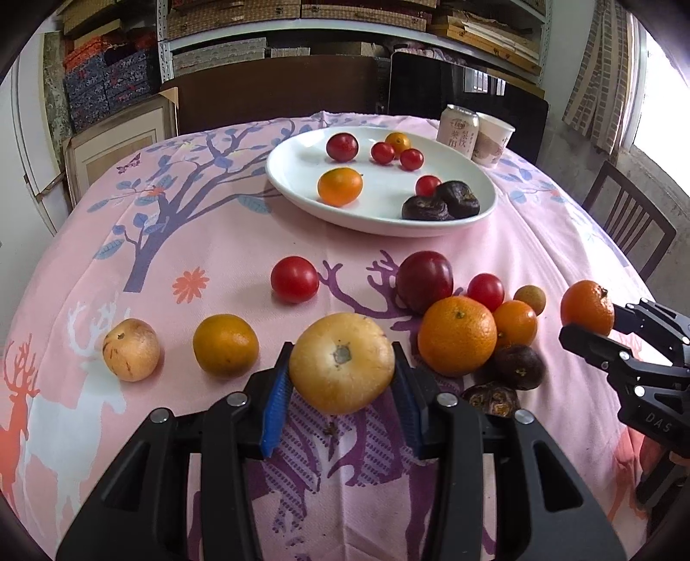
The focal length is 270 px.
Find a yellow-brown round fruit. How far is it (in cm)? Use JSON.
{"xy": [341, 361], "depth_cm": 9.6}
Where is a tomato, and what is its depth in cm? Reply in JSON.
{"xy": [293, 275], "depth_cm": 15.9}
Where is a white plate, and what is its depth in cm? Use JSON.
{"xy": [296, 166], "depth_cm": 28.7}
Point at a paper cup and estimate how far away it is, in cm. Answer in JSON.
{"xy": [494, 131], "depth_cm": 31.7}
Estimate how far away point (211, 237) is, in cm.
21.5
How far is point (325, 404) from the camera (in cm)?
9.3
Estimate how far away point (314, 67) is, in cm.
78.0
